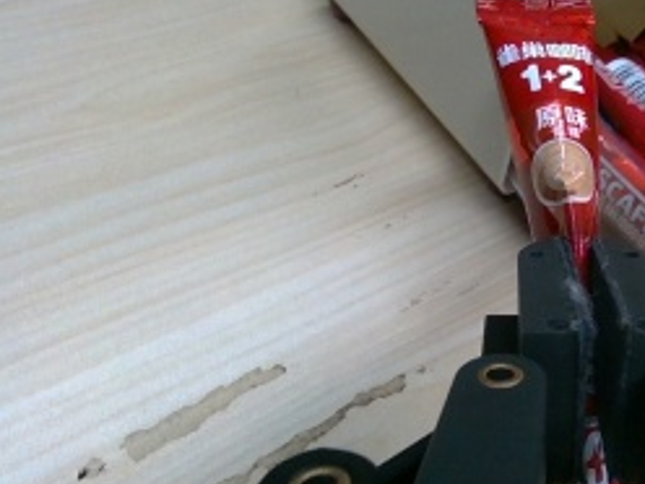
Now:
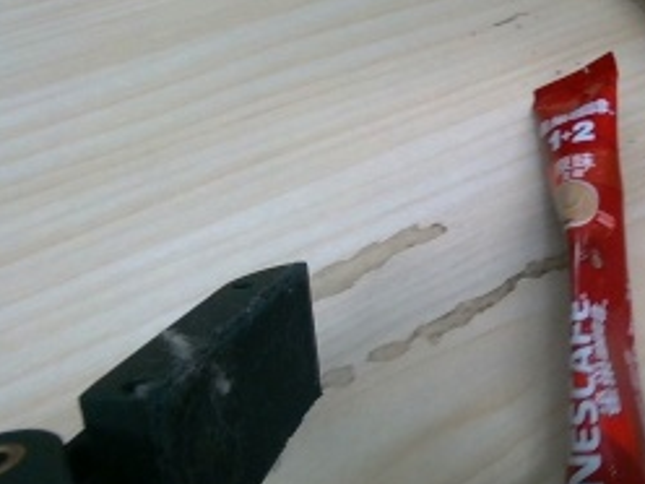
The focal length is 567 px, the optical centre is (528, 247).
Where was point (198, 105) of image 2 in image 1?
[54, 269]
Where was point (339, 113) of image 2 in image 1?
[191, 270]
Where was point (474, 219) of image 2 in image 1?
[311, 359]
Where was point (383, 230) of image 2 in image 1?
[229, 374]
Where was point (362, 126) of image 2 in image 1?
[213, 281]
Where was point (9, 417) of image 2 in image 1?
out of view
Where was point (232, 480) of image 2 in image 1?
on the gripper
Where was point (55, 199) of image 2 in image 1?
out of view
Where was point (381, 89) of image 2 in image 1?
[231, 247]
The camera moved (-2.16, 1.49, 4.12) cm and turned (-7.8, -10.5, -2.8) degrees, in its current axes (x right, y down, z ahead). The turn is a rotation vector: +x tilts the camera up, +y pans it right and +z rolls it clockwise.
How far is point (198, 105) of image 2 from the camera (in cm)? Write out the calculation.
In image 1: (54, 269)
Lens distortion: small
Without the rotation = (54, 269) rotated by (7.8, 10.5, 2.8) degrees = (208, 175)
Disparity in y = 175 − 105 = 70 px
Pixels from centre = 175 − 247 = -72 px
Depth = (focal length × move down − pixels from centre × move ahead) ÷ disparity = (567 × 1.49 − (-72) × 4.12) ÷ 70 = (844.83 − (-296.64)) ÷ 70 = 1141.47 ÷ 70 = 16.3 cm
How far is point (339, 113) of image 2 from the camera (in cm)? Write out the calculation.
In image 1: (191, 270)
Lens distortion: small
Without the rotation = (191, 270) rotated by (7.8, 10.5, 2.8) degrees = (319, 181)
Disparity in y = 181 − 113 = 68 px
Pixels from centre = 181 − 247 = -66 px
Depth = (focal length × move down − pixels from centre × move ahead) ÷ disparity = (567 × 1.49 − (-66) × 4.12) ÷ 68 = (844.83 − (-271.92)) ÷ 68 = 1116.75 ÷ 68 = 16.4 cm
